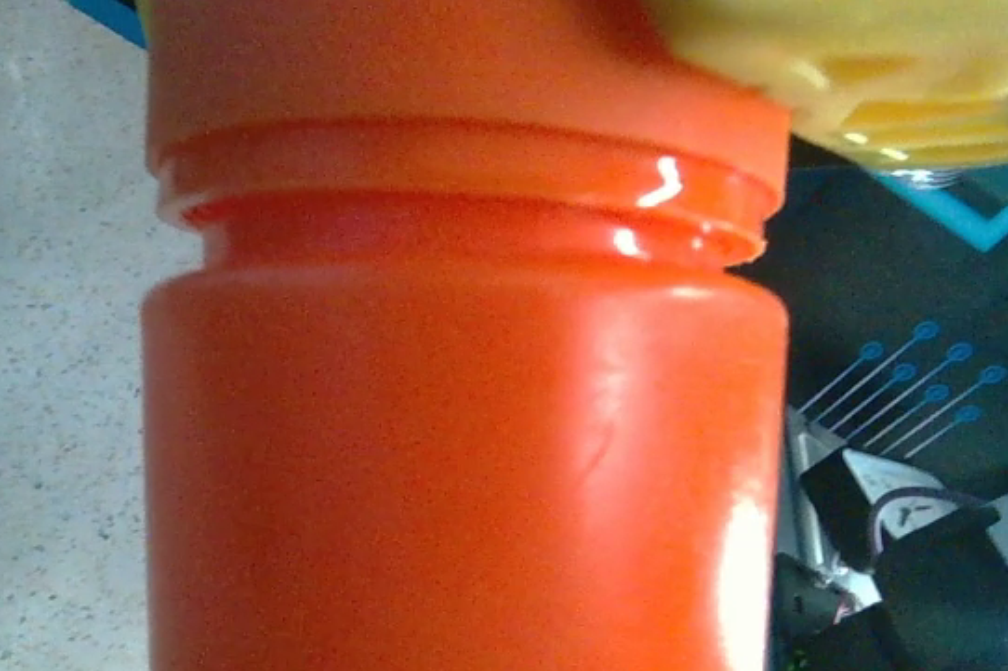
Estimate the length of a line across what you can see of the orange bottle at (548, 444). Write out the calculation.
Real size ≈ 5.0 cm
Opposite edges: (147, 444), (776, 444)
Apparent size = 776 − 147 = 629 px
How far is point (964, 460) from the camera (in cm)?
66.8
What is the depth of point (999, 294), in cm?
57.4
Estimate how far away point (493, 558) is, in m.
0.05
